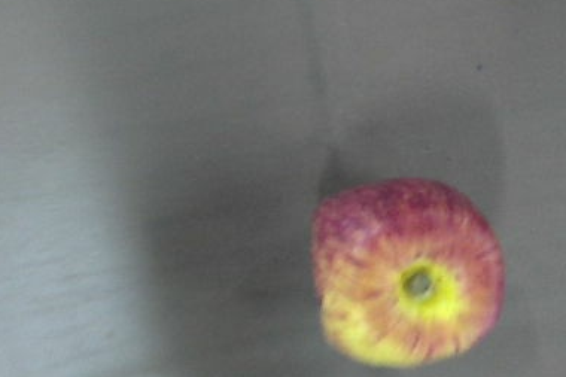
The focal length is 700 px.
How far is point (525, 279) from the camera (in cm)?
22.5
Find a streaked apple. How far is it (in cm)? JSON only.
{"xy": [405, 254], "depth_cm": 20.8}
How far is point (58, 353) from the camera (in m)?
0.239
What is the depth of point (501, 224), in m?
0.222
